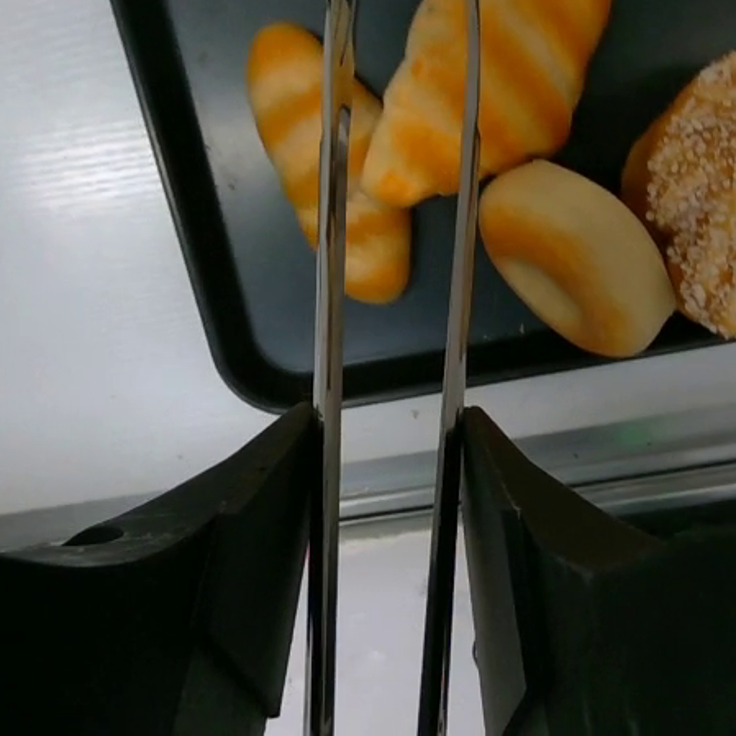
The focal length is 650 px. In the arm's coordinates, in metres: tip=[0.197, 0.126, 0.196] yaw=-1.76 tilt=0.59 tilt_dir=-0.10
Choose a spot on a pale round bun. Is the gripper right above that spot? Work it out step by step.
Pale round bun: pixel (567, 245)
Spot straight below the gripper: (427, 274)
Offset right in the picture ≈ 0.057 m
Offset up in the picture ≈ 0.025 m
Picture right, in the arm's axes = (cos(yaw), sin(yaw)) = (cos(-1.76), sin(-1.76)) = (-0.188, -0.982)
Picture up, in the arm's axes = (-sin(yaw), cos(yaw)) = (0.982, -0.188)
Move = offset right · picture right + offset up · picture up = 0.057 · (-0.188, -0.982) + 0.025 · (0.982, -0.188) = (0.014, -0.061) m
Target = tip + move = (0.197, 0.126) + (0.014, -0.061) = (0.211, 0.065) m
Length of the move = √(0.014² + (-0.061)²) = 0.063 m
Lined up (within 0.02 m)? 0.063 ≥ 0.02, so no
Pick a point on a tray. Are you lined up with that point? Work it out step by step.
Tray: pixel (192, 7)
Spot straight below the gripper: (427, 274)
Offset right in the picture ≈ -0.108 m
Offset up in the picture ≈ 0.125 m
Picture right, in the arm's axes = (cos(yaw), sin(yaw)) = (cos(-1.76), sin(-1.76)) = (-0.188, -0.982)
Picture up, in the arm's axes = (-sin(yaw), cos(yaw)) = (0.982, -0.188)
Move = offset right · picture right + offset up · picture up = -0.108 · (-0.188, -0.982) + 0.125 · (0.982, -0.188) = (0.143, 0.083) m
Target = tip + move = (0.197, 0.126) + (0.143, 0.083) = (0.340, 0.209) m
Length of the move = √(0.143² + 0.083²) = 0.165 m
Lined up (within 0.02 m)? 0.165 ≥ 0.02, so no
